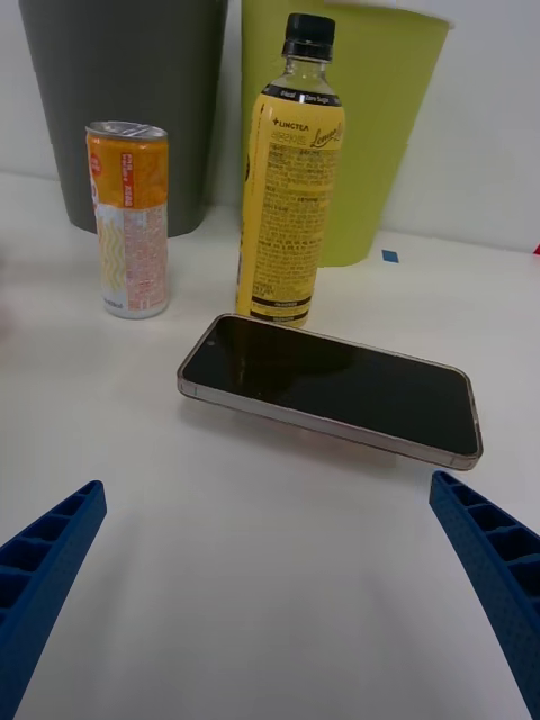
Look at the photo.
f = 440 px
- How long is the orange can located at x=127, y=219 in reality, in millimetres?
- Looks like 138 millimetres.
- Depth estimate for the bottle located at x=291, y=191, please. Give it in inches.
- Depth: 11.5 inches.
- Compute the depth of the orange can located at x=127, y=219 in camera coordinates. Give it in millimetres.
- 300 millimetres or so.
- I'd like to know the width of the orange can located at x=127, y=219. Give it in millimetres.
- The orange can located at x=127, y=219: about 49 millimetres.
